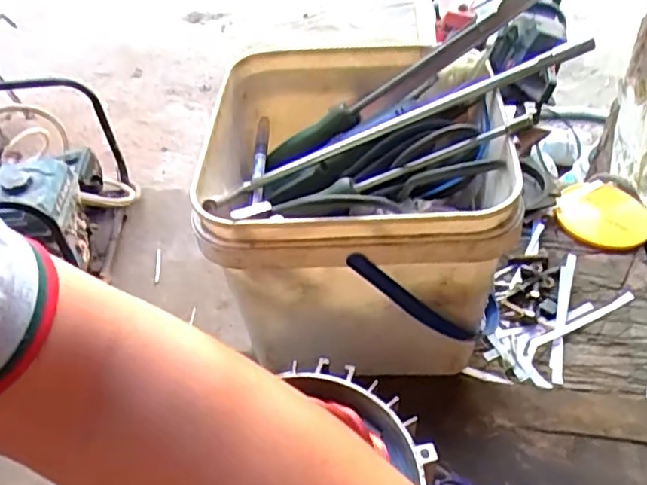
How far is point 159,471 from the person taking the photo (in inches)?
8.48

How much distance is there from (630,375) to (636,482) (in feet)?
0.306

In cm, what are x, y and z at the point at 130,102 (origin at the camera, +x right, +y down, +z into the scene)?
(-77.0, -56.1, 239.9)

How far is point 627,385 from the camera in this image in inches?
19.36

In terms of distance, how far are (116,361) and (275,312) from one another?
23.6 centimetres

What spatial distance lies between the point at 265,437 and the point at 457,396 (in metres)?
0.300

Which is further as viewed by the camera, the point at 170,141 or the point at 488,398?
the point at 170,141

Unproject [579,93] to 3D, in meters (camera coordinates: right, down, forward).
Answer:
(0.878, -0.510, 2.044)

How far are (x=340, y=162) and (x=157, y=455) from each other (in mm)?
285

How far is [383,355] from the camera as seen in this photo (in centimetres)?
46.9

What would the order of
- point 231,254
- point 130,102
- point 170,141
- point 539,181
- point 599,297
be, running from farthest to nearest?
1. point 170,141
2. point 130,102
3. point 539,181
4. point 599,297
5. point 231,254

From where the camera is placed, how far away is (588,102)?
2.076m

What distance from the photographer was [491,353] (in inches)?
20.58

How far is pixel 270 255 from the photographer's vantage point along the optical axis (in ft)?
1.191

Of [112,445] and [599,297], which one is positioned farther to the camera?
[599,297]

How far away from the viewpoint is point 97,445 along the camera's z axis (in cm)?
21.1

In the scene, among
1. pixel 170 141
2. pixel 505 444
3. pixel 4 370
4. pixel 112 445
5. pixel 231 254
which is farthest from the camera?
pixel 170 141

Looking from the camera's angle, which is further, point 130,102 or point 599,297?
point 130,102

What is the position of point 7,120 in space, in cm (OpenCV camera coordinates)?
(-92.5, -35.7, 176.7)

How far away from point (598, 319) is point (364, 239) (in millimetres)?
292

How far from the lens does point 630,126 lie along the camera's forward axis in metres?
1.099

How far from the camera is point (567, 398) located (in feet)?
1.574

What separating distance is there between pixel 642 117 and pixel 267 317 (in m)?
0.884
